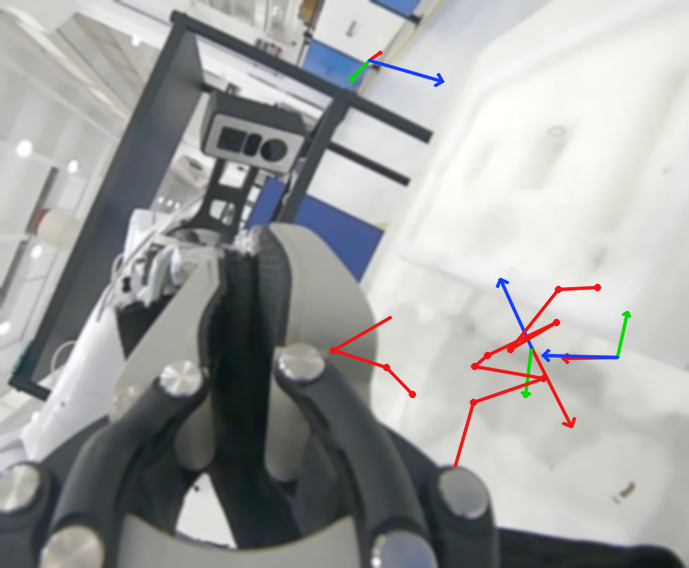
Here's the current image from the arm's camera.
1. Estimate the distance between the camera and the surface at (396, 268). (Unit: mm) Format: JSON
{"estimate_mm": 591}
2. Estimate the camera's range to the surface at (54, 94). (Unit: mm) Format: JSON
{"estimate_mm": 4140}
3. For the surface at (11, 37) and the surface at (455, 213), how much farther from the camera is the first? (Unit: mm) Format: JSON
{"estimate_mm": 2886}
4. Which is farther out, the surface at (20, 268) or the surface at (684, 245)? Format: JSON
{"estimate": "surface at (20, 268)"}
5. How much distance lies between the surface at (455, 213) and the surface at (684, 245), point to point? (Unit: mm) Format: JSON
{"estimate_mm": 215}
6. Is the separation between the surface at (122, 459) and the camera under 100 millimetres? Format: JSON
{"estimate": true}
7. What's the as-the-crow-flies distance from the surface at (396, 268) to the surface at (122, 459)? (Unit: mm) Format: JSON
{"estimate_mm": 534}
